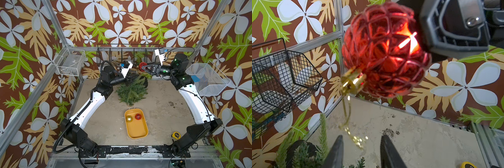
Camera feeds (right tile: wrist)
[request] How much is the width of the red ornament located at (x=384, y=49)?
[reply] About 4.1 cm across.
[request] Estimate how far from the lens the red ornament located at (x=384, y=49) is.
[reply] It's roughly 6.1 cm from the lens.
